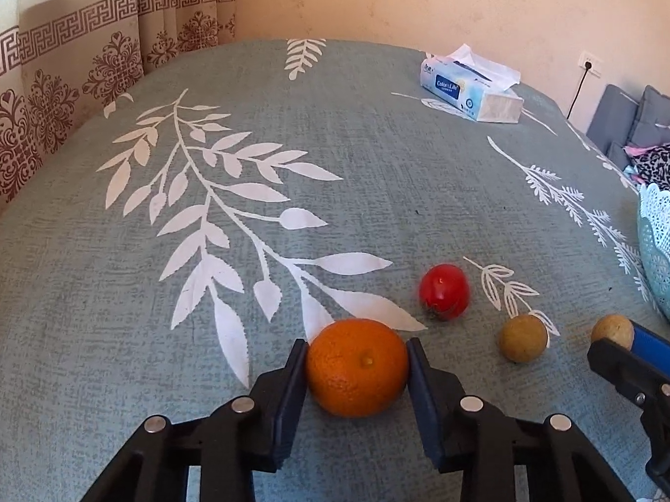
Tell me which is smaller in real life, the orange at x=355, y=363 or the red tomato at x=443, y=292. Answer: The red tomato
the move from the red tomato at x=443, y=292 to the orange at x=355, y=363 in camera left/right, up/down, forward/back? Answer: 41 mm to the left, 21 mm down, 40 mm back
